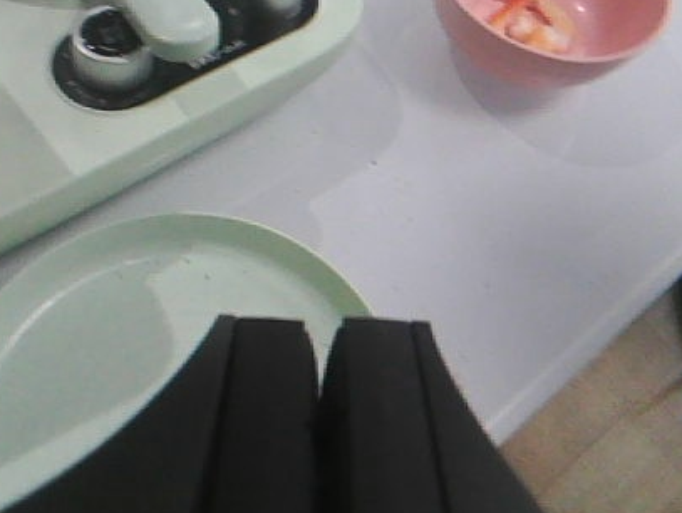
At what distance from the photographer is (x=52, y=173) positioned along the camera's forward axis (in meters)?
0.326

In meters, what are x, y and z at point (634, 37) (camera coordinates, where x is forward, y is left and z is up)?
(0.459, -0.165, 0.123)

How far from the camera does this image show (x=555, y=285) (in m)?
0.421

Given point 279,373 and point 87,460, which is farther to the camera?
point 279,373

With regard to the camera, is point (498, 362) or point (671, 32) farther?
point (671, 32)

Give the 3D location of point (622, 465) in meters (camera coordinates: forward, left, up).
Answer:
(1.261, -0.416, -0.306)

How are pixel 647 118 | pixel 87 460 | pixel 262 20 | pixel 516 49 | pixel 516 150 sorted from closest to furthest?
pixel 87 460 < pixel 262 20 < pixel 516 49 < pixel 516 150 < pixel 647 118

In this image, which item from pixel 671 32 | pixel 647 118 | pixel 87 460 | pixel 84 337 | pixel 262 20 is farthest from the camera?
pixel 671 32

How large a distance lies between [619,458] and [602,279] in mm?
928

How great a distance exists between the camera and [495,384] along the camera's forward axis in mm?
389

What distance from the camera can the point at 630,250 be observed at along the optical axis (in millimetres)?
440

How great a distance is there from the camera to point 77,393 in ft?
1.126

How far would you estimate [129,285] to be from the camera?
367mm

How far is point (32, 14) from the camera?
359 mm

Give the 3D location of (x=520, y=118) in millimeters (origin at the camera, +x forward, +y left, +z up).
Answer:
(468, -103, 79)

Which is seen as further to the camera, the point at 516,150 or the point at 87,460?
the point at 516,150

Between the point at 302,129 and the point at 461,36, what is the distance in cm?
9.8

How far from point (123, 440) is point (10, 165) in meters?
0.270

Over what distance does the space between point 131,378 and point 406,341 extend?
0.264 m

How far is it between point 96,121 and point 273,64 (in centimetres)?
8.6

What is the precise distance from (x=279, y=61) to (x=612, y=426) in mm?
1069

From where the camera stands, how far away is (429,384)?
0.099 meters

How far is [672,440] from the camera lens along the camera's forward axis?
129.6cm
